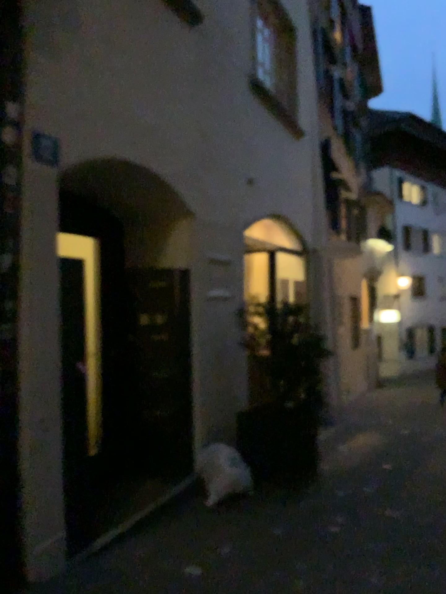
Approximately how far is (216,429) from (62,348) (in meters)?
2.07

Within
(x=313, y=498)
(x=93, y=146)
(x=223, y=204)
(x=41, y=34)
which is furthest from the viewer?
(x=223, y=204)

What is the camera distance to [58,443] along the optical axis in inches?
104

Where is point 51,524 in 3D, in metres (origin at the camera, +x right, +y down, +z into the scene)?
(-0.86, 1.18, 2.58)

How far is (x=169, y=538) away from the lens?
310cm

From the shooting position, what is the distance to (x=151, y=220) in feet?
14.0

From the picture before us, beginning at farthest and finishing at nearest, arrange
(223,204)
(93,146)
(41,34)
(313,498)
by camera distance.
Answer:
1. (223,204)
2. (313,498)
3. (93,146)
4. (41,34)

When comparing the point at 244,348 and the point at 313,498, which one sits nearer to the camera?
the point at 313,498

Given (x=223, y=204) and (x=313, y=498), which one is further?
(x=223, y=204)

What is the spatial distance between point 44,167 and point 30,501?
5.48ft

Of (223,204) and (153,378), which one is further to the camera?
(223,204)

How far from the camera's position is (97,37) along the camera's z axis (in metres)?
3.01

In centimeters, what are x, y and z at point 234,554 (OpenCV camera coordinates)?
(7, 150, 290)

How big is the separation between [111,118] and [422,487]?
3.76m

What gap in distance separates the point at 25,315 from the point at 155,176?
1.55 metres

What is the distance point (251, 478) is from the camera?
13.4ft

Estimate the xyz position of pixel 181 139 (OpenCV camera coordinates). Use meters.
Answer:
(-0.31, -1.16, 3.91)

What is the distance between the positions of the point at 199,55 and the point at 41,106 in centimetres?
201

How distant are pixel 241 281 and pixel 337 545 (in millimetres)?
2370

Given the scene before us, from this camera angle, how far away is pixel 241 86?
496 cm

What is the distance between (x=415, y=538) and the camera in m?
3.25

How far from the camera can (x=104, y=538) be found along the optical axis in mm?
3021

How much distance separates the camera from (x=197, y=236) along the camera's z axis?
13.9ft
